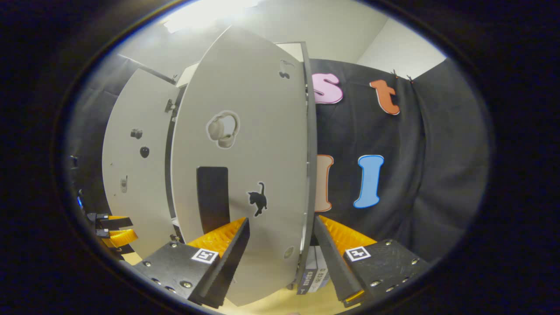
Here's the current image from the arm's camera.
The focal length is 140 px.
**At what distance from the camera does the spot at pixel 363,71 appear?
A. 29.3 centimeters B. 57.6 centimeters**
B

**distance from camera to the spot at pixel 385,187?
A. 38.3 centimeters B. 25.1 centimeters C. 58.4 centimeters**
C

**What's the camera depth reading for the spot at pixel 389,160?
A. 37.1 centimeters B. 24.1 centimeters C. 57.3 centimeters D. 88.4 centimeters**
C

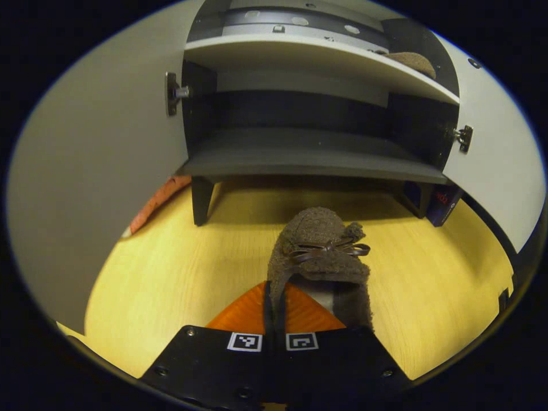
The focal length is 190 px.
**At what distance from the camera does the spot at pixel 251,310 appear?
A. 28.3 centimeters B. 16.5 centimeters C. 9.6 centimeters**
C

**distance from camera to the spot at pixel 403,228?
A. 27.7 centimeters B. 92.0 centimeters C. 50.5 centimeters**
A

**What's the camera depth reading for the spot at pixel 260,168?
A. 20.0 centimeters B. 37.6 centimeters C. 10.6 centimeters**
A

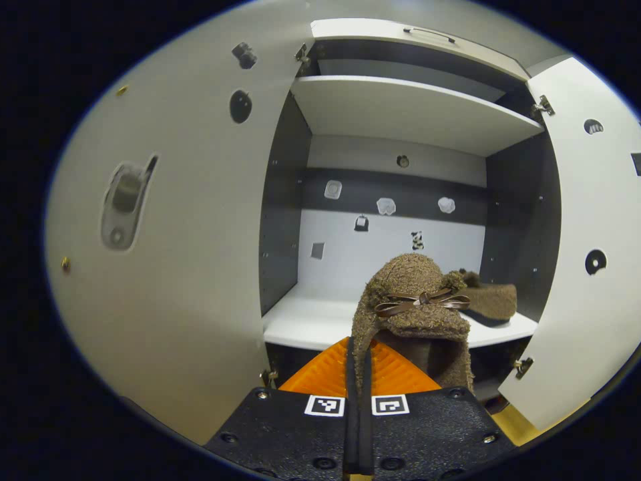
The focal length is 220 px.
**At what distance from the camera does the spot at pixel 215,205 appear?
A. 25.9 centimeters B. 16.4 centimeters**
B

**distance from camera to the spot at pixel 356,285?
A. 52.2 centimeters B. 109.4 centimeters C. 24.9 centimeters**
A

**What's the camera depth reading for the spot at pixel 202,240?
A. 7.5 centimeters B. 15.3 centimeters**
B

